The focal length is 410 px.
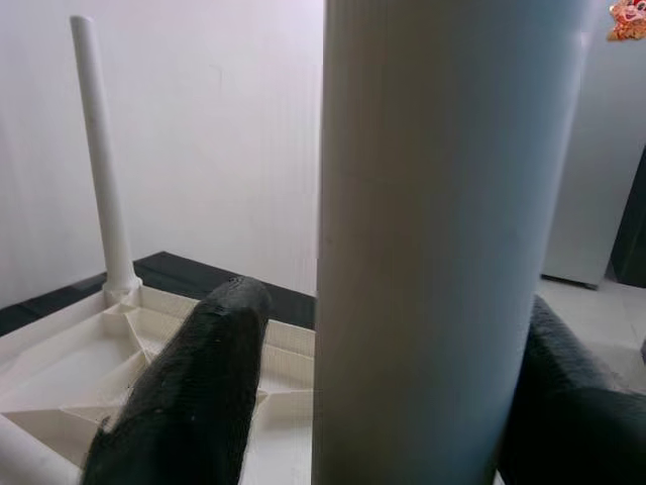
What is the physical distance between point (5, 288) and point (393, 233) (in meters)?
0.66

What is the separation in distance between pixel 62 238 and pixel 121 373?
0.905 ft

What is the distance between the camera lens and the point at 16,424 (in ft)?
1.10

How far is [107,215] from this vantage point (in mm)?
518

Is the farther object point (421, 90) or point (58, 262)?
point (58, 262)

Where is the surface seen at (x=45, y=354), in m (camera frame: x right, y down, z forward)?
(-0.306, 0.124, 0.442)

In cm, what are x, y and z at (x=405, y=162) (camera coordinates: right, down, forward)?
(1.0, -1.0, 5.4)

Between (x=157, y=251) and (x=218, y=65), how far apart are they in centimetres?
37.0

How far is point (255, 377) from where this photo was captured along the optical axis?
0.08 meters

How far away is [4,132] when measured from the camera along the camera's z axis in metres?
0.50

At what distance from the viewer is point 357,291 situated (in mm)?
61

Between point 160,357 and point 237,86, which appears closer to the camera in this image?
point 160,357

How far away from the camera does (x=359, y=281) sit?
0.06 meters

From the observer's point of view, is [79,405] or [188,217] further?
[188,217]

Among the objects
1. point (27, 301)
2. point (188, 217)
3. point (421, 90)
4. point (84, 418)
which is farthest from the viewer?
point (188, 217)

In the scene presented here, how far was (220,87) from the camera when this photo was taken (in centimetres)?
79.4

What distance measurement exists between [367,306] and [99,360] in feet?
1.60

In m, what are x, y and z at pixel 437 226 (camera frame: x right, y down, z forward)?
(0.015, -0.002, 0.055)

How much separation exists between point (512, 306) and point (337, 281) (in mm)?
26

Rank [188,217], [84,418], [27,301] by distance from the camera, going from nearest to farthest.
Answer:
[84,418] < [27,301] < [188,217]

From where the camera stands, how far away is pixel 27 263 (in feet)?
1.84

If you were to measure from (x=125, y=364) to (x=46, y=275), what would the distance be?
0.25m

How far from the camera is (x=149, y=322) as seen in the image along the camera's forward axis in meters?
0.52
